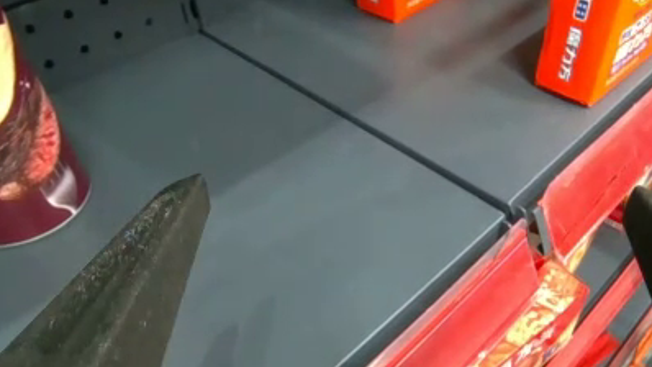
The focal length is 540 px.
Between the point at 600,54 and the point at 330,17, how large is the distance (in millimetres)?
205

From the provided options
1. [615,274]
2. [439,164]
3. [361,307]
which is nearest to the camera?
[361,307]

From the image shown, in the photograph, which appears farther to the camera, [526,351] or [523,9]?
[526,351]

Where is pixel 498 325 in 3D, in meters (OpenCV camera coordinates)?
(0.086, 0.070, 0.255)

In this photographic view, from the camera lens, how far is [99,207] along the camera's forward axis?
11.22 inches

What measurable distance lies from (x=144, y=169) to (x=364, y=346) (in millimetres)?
163

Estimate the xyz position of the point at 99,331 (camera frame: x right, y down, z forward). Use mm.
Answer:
(-35, 23, 84)

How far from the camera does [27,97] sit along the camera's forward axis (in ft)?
0.82

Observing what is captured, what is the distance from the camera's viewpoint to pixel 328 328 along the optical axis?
0.720 feet

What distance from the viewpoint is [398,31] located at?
0.39m

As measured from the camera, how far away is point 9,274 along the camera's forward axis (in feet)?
0.84

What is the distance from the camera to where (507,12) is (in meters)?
0.40

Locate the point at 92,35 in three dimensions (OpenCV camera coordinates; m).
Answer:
(-0.154, -0.098, 0.380)

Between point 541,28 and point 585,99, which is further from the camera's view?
point 541,28

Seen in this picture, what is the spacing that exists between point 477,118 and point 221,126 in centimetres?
15.0

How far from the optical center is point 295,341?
0.22 meters

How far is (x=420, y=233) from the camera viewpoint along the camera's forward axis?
252 mm

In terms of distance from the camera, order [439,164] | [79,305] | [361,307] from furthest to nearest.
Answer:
[439,164] > [361,307] > [79,305]

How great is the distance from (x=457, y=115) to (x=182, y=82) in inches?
7.08

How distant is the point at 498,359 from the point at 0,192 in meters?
0.45

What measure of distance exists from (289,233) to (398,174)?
67 mm

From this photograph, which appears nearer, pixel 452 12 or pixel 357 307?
pixel 357 307

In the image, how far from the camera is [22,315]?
0.24 metres
